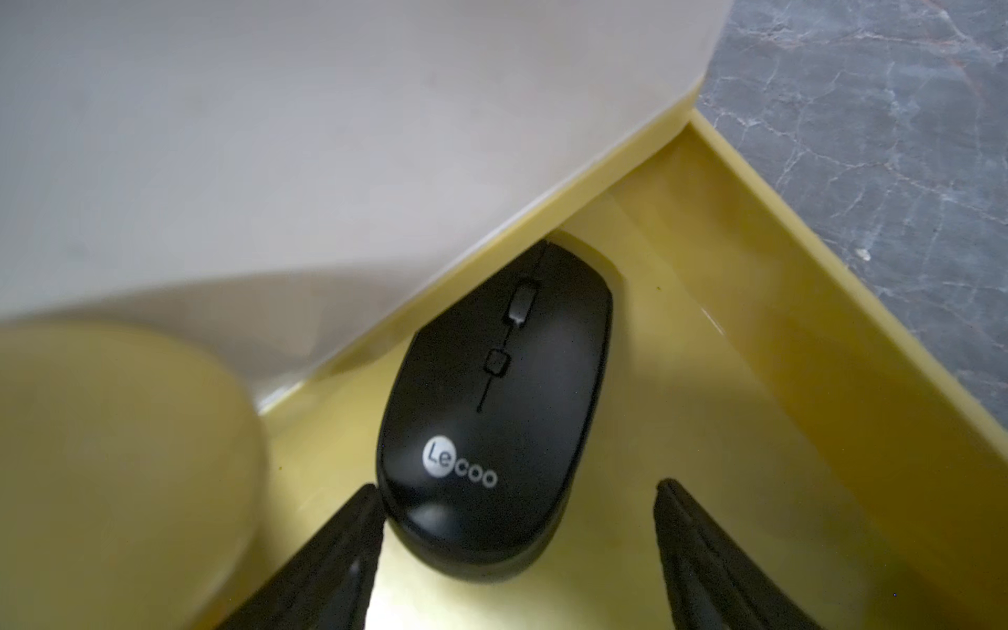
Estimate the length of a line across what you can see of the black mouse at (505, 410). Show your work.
True size ≈ 5.5 cm
Edges: (397, 376), (586, 436)
Size in the image = sqrt((586 - 397)^2 + (436 - 376)^2) = 198 px
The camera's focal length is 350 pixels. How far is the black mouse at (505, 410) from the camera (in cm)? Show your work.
Distance from the camera = focal length * true size / size in the image = 350 * 5.5 / 198 = 9.7 cm
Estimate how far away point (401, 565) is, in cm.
11.4
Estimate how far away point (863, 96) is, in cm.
13.5
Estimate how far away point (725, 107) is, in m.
0.144
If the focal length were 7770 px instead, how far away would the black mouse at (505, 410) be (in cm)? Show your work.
Distance from the camera = focal length * true size / size in the image = 7770 * 5.5 / 198 = 215.8 cm
